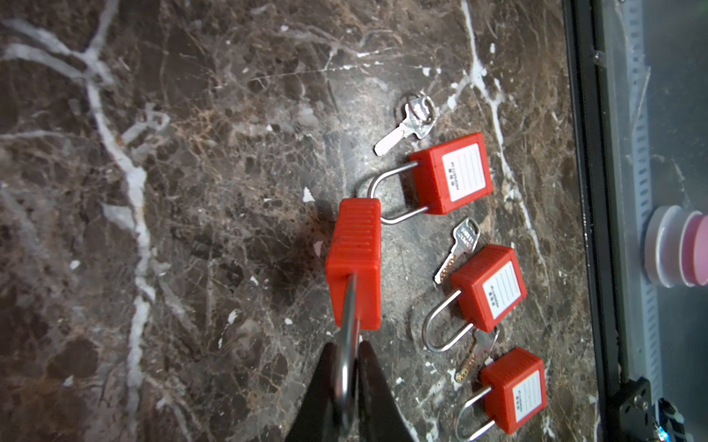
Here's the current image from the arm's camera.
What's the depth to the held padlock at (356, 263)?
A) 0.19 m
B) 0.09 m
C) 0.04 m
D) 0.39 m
B
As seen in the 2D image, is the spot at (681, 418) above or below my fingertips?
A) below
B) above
A
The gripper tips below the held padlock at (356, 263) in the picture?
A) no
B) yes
B
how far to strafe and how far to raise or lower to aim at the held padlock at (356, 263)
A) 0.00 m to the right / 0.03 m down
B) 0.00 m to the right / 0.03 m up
B
